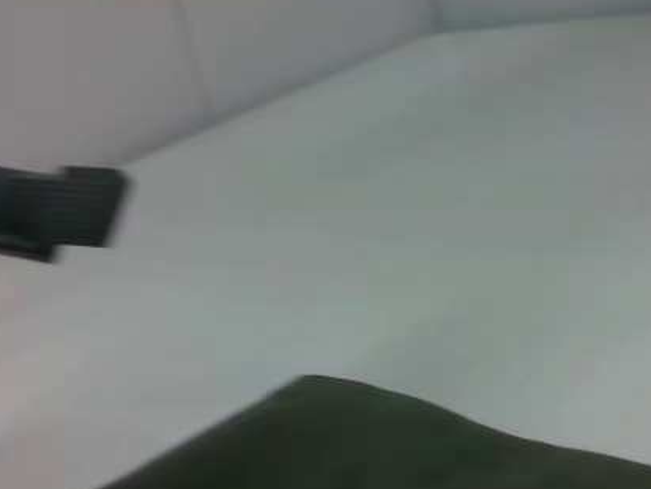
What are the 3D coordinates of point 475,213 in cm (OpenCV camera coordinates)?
(9.6, -2.0, 60.9)

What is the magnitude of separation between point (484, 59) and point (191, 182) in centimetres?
36.8

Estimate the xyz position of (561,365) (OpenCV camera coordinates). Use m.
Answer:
(0.101, 0.052, 0.402)

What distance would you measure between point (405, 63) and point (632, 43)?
0.872 feet

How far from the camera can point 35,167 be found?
2.953 feet

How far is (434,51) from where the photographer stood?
3.720 ft

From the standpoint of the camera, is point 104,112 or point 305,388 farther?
point 104,112

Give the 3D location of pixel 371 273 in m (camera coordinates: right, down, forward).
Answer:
(0.027, 0.017, 0.554)

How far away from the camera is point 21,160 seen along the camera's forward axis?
89.0 centimetres

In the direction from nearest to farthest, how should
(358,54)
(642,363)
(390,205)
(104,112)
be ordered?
1. (642,363)
2. (390,205)
3. (104,112)
4. (358,54)

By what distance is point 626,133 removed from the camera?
27.38 inches

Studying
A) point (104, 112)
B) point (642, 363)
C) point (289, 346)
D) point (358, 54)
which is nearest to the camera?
point (642, 363)

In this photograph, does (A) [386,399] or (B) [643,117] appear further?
(B) [643,117]

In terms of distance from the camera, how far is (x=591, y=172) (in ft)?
2.064

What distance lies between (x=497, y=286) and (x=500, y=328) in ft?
0.164

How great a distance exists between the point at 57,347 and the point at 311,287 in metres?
0.150

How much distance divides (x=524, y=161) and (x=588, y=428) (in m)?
0.366

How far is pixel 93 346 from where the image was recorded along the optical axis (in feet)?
1.806

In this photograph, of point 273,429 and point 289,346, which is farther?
point 289,346

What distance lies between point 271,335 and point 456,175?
0.249 metres

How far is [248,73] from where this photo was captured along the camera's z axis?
104.0 cm

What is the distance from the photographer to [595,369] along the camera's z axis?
39.1cm

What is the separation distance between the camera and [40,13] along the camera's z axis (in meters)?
0.877
